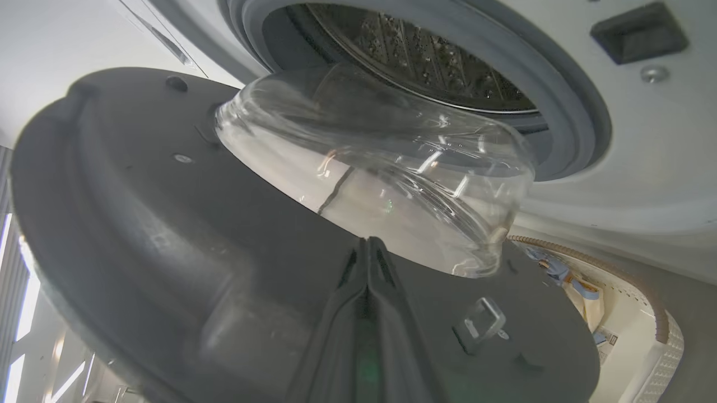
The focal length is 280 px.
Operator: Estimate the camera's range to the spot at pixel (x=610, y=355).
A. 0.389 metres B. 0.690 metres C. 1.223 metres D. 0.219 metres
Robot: A
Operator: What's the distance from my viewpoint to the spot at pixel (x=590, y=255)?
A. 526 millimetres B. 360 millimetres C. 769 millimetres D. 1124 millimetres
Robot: B
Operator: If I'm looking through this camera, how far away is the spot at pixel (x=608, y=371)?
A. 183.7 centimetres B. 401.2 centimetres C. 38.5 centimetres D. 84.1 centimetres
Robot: C
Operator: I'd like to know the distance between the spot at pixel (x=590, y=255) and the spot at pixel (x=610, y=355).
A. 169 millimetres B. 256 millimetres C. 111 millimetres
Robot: A
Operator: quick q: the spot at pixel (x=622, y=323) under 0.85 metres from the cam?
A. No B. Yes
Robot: B
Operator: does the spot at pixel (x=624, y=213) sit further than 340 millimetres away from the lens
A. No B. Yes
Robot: A
